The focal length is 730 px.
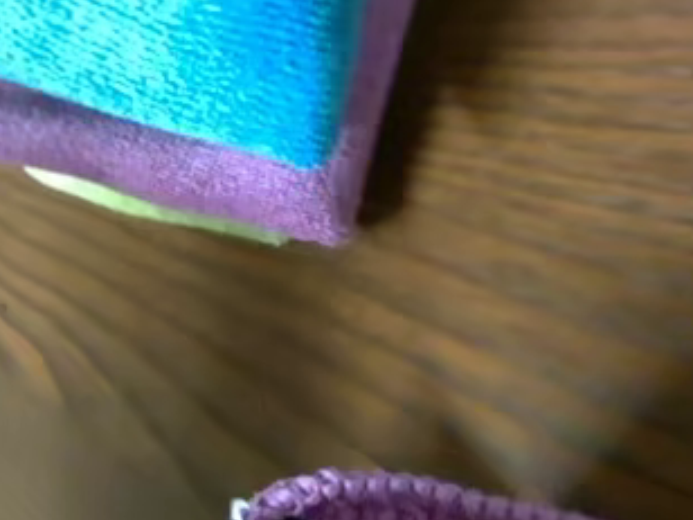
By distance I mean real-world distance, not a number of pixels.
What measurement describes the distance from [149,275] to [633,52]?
0.150 metres

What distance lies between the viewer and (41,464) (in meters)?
0.238

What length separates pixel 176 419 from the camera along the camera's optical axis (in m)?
0.205

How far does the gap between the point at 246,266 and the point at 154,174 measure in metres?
0.044

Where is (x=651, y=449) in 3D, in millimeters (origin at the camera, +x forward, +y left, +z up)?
(134, -53, -34)

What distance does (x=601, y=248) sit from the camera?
151 mm

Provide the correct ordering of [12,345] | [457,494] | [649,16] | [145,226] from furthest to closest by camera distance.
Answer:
1. [12,345]
2. [145,226]
3. [649,16]
4. [457,494]

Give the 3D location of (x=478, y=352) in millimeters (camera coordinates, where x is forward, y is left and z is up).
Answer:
(159, -27, -20)

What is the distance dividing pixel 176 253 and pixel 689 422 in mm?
150

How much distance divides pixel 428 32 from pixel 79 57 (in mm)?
89

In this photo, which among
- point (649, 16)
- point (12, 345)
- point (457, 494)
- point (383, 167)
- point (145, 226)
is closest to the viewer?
point (457, 494)

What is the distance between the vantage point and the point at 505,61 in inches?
6.98

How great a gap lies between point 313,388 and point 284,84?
7.7 cm

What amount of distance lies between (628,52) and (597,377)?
67 mm

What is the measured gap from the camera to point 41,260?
27.6 cm

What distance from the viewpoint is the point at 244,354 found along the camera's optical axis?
198 mm

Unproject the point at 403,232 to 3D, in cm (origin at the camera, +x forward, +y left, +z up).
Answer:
(17.9, -1.3, 0.6)

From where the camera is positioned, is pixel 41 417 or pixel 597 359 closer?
pixel 597 359

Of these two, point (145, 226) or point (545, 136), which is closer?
point (545, 136)

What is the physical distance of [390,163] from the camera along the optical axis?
188 millimetres

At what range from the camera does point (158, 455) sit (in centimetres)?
20.5

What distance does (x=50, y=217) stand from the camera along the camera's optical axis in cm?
28.2

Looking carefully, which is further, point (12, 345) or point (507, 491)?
point (12, 345)
